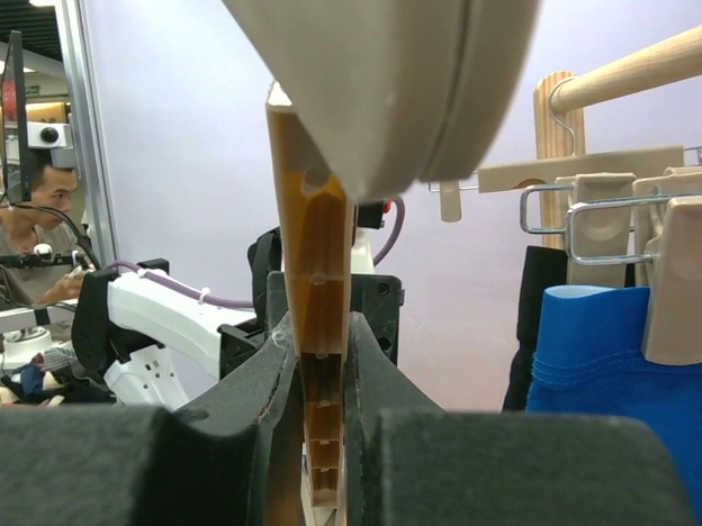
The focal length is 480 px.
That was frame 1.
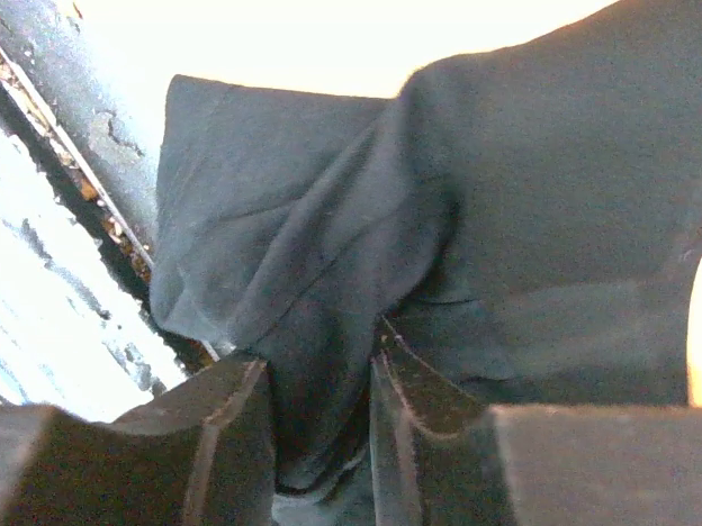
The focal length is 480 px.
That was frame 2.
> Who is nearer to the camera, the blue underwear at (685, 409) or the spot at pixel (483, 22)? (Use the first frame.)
Looks like the spot at pixel (483, 22).
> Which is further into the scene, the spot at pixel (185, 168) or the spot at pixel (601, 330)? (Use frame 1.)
the spot at pixel (185, 168)
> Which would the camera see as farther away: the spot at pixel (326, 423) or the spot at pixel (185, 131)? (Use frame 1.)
The more distant is the spot at pixel (185, 131).
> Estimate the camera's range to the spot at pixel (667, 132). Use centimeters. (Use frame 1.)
The spot at pixel (667, 132) sits about 72.1 cm away.
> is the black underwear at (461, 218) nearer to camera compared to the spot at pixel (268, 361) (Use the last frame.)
No
